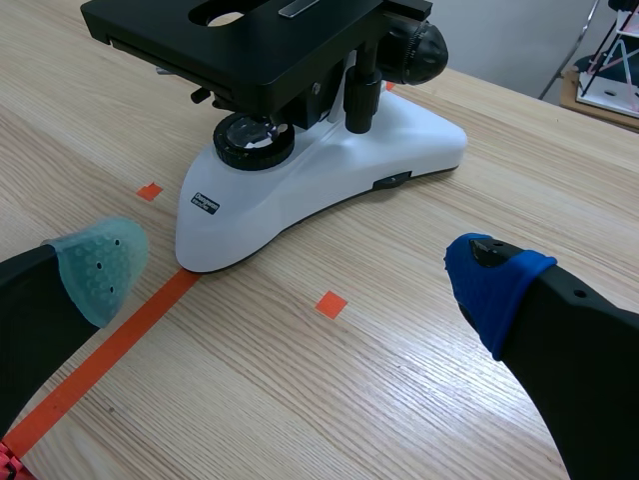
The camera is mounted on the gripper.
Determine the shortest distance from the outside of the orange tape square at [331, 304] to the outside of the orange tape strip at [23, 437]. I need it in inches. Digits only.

4.0

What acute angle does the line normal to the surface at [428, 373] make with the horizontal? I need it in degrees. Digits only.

90

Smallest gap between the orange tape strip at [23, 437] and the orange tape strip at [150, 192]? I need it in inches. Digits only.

3.6

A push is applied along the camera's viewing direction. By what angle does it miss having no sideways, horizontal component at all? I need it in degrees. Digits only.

37

